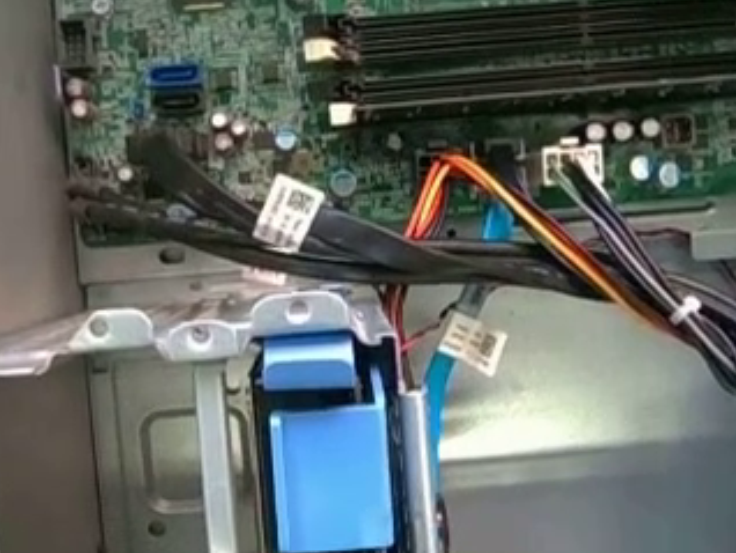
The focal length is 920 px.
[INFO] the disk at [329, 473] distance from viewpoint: 16.8cm
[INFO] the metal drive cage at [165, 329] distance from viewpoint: 16.5cm
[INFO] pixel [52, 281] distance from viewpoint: 27.4cm
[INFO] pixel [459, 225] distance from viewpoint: 31.0cm
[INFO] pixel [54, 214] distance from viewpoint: 28.2cm
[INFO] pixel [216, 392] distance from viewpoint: 16.8cm
